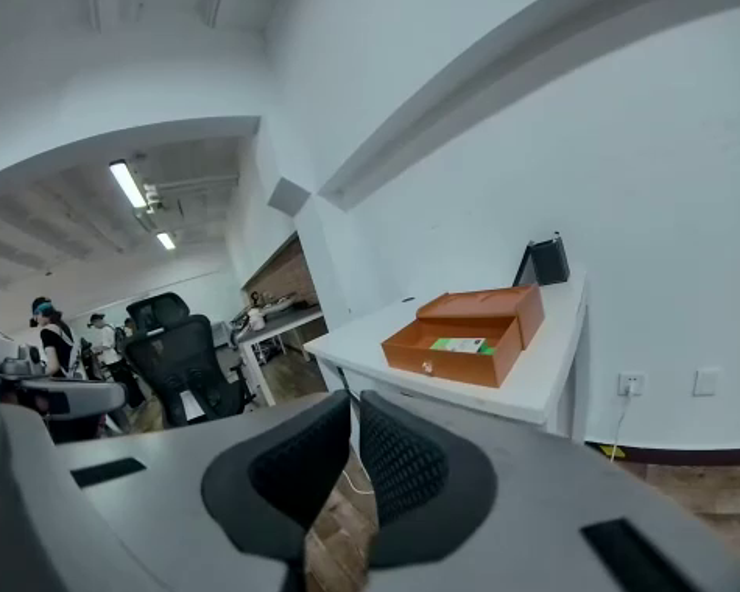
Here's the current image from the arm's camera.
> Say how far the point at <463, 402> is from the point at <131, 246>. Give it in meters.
Approx. 7.306 meters
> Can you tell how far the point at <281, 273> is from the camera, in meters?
Approx. 3.214 meters
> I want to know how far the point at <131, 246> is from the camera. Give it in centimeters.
Approx. 417.8 centimeters
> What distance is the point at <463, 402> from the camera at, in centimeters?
Approx. 37.5 centimeters
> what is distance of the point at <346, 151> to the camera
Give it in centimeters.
Approx. 113.8 centimeters
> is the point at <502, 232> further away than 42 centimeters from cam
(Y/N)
Y
